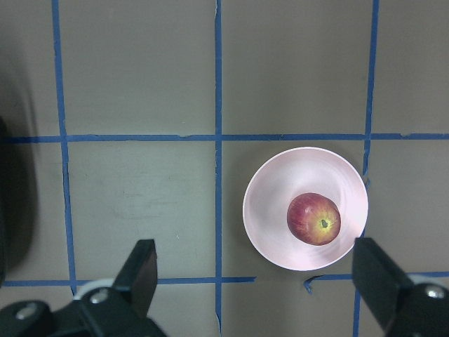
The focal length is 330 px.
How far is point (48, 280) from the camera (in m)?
0.532
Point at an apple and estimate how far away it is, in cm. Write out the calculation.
Pixel: (313, 221)
Endpoints: (287, 210), (339, 227)
Span in the image = √((339 − 287)² + (227 − 210)²) = 55 px
Physical span ≈ 7.8 cm
Distance = focal length × physical span ÷ span in the image = 330 × 7.8 ÷ 55 = 46.8 cm
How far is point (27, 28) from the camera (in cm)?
47.8
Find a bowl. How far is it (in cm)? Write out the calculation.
Pixel: (298, 171)
Endpoints: (269, 260), (340, 156)
Span in the image = √((340 − 269)² + (260 − 156)²) = 126 px
Physical span ≈ 19.5 cm
Distance = focal length × physical span ÷ span in the image = 330 × 19.5 ÷ 126 = 51.1 cm
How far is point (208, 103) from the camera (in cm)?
50.5
